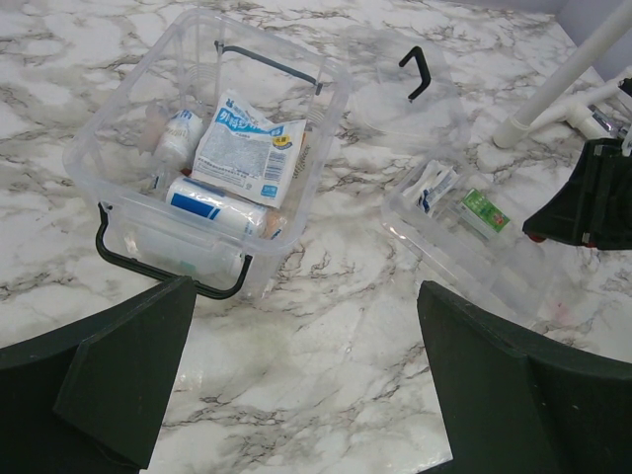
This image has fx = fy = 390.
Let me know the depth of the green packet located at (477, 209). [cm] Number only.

46.5

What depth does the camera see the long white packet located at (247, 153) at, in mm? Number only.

371

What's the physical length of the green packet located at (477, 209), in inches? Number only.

2.3

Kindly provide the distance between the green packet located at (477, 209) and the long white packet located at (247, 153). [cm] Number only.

28.0

